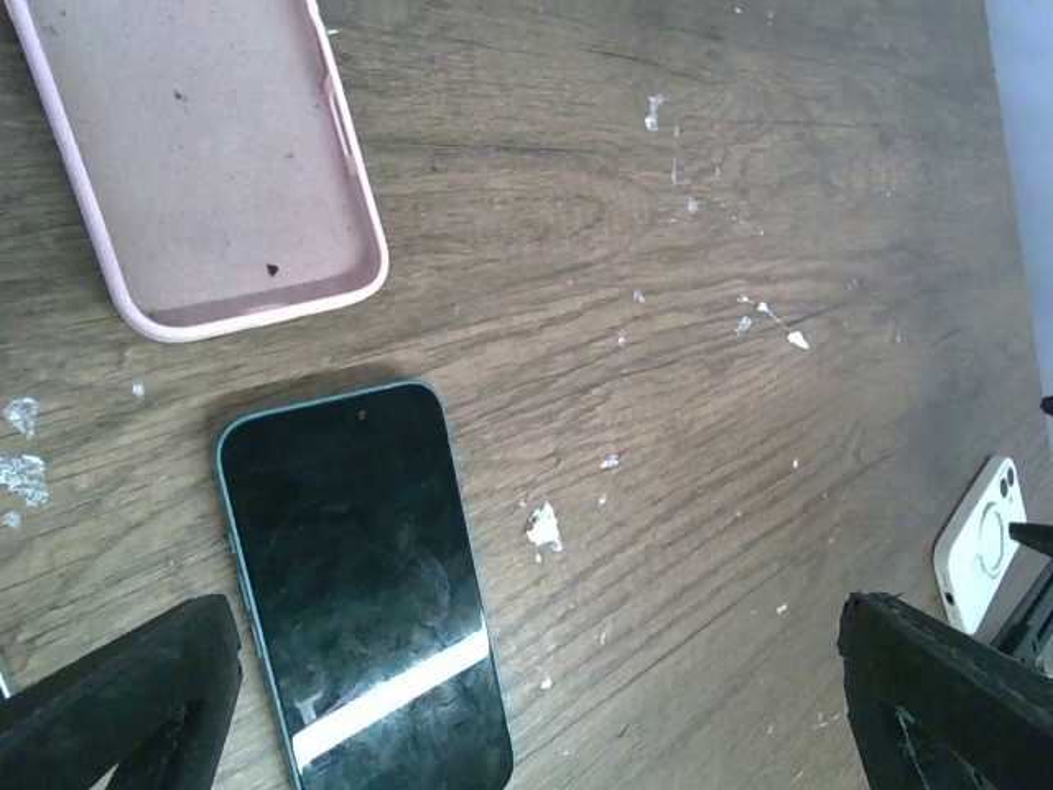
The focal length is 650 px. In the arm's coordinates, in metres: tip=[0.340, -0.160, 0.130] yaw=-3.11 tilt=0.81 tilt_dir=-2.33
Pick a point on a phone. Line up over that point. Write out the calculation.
Phone: at (338, 486)
Going straight down, the gripper lands at: (302, 554)
Gap right in the image ≈ 0.010 m
Gap up in the image ≈ 0.020 m
Image right, in the arm's axes = (cos(yaw), sin(yaw)) = (cos(-3.11), sin(-3.11)) = (-1.000, -0.032)
Image up, in the arm's axes = (-sin(yaw), cos(yaw)) = (0.032, -1.000)
Move = gap right * image right + gap up * image up = 0.010 * (-1.000, -0.032) + 0.020 * (0.032, -1.000) = (-0.009, -0.020) m
Goal = tip + move = (0.340, -0.160) + (-0.009, -0.020) = (0.331, -0.180) m
Length of the move = sqrt((-0.009)^2 + (-0.020)^2) = 0.022 m
Already lined up (within 0.02 m)? 0.022 >= 0.02, so no
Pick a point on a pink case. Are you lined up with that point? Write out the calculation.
Pink case: at (199, 116)
Going straight down, the gripper lands at: (302, 554)
Gap right in the image ≈ -0.032 m
Gap up in the image ≈ 0.124 m
Image right, in the arm's axes = (cos(yaw), sin(yaw)) = (cos(-3.11), sin(-3.11)) = (-1.000, -0.032)
Image up, in the arm's axes = (-sin(yaw), cos(yaw)) = (0.032, -1.000)
Move = gap right * image right + gap up * image up = -0.032 * (-1.000, -0.032) + 0.124 * (0.032, -1.000) = (0.036, -0.123) m
Goal = tip + move = (0.340, -0.160) + (0.036, -0.123) = (0.376, -0.283) m
Length of the move = sqrt(0.036^2 + (-0.123)^2) = 0.128 m
Lined up (within 0.02 m)? 0.128 >= 0.02, so no
